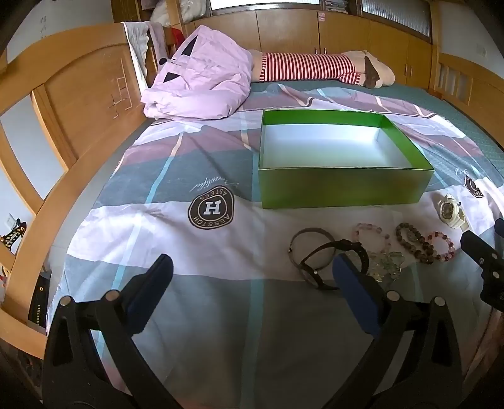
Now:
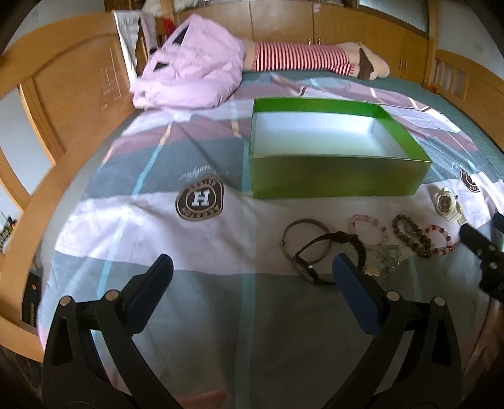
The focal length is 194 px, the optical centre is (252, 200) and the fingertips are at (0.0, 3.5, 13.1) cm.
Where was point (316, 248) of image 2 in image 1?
[321, 255]
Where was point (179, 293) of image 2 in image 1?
[189, 297]
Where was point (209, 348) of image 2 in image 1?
[216, 350]
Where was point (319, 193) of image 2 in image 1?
[326, 203]
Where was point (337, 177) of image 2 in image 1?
[343, 187]
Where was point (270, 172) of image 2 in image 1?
[278, 183]
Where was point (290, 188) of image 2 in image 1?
[297, 199]
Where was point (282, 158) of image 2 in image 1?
[290, 170]
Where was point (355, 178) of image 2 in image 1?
[360, 188]
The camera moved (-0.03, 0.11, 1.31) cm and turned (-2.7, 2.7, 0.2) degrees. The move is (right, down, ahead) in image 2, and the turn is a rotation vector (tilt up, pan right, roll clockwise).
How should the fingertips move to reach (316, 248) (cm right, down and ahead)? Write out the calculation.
In image 1: (321, 255)
Lens distortion: small
Without the rotation = (321, 255) rotated by (2.7, -2.7, -0.2) degrees = (310, 244)
Disparity in x = 310 - 316 = -6 px, too small to triangulate
Depth ≈ 20.9 cm
Right of the camera ≈ 7.3 cm
Down from the camera ≈ 5.6 cm
From the fingertips = (right, down, depth) - fingertips = (7.3, 5.6, 20.9) - (0.0, 3.5, 13.1) = (7.3, 2.1, 7.8) cm
Between the fingers? no
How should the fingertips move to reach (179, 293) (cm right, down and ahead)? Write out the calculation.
In image 1: (189, 297)
Lens distortion: too large to triangulate
Depth ≈ 18.4 cm
Right of the camera ≈ -7.9 cm
Down from the camera ≈ 10.3 cm
From the fingertips = (right, down, depth) - fingertips = (-7.9, 10.3, 18.4) - (0.0, 3.5, 13.1) = (-7.9, 6.8, 5.3) cm
Between the fingers? no
